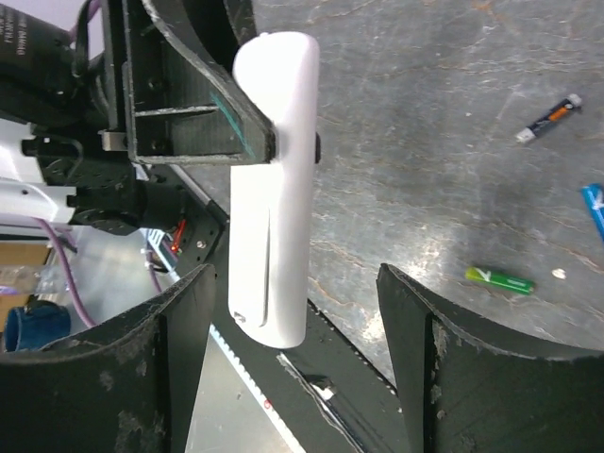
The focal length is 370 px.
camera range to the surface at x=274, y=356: 15 inches
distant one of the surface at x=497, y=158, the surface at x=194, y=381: The surface at x=497, y=158
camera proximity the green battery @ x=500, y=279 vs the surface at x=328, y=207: The green battery @ x=500, y=279
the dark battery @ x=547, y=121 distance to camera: 10 inches
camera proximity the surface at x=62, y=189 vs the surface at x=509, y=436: The surface at x=509, y=436
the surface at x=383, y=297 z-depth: 5 inches
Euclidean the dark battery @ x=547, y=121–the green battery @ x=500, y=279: 4 inches
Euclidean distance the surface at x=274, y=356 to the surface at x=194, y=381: 11 inches
